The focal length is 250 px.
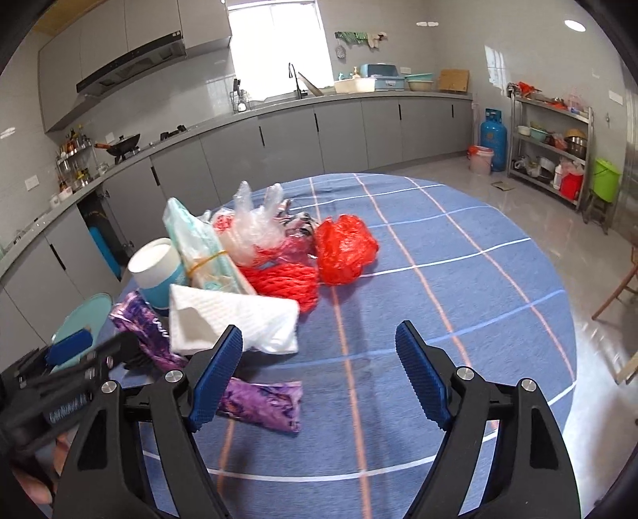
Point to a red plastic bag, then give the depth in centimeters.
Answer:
(344, 248), 22.6 centimeters

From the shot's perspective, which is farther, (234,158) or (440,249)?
(234,158)

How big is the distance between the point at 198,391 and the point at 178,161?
70.92 inches

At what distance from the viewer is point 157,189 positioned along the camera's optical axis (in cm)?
144.6

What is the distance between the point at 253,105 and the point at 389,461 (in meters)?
2.43

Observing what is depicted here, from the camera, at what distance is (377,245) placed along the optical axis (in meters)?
0.25

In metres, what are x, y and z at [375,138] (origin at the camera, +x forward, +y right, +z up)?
(1.919, 0.522, 1.075)

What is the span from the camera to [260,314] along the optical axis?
181 millimetres

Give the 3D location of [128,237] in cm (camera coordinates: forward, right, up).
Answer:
(150.4, -145.5, 18.9)

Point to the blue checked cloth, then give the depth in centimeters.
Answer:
[458,255], 24.4 centimeters

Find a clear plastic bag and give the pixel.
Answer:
(255, 223)

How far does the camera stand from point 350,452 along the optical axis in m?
0.12

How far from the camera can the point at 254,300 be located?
0.18m

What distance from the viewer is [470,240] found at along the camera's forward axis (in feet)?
0.85

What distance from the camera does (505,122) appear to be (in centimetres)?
167.8

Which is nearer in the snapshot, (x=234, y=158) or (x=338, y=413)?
(x=338, y=413)

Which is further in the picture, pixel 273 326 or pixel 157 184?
pixel 157 184

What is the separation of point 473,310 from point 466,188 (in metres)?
2.03

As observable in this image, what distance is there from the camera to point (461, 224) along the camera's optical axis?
0.941 feet

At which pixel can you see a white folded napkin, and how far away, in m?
(251, 317), 0.176 m

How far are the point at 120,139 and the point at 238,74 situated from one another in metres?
1.17
